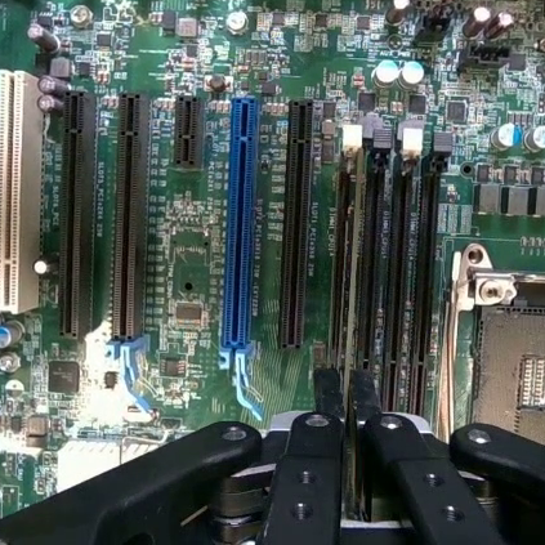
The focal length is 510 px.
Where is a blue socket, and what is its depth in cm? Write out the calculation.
Location: (236, 224)
Opposite edges: (237, 98), (240, 403)
Size in pixels = sqrt((240 - 237)^2 + (403 - 98)^2) = 305 px
Physical size: about 10.7 cm
Depth = focal length * physical size / size in pixels = 510 * 10.7 / 305 = 17.9 cm
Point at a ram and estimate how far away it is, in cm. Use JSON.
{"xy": [351, 263], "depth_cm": 18.3}
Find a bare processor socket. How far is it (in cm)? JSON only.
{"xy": [540, 370], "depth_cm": 19.1}
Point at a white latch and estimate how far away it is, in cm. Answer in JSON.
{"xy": [351, 142], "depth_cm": 17.0}
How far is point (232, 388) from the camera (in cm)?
19.2
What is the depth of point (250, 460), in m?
0.096
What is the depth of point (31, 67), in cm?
18.6
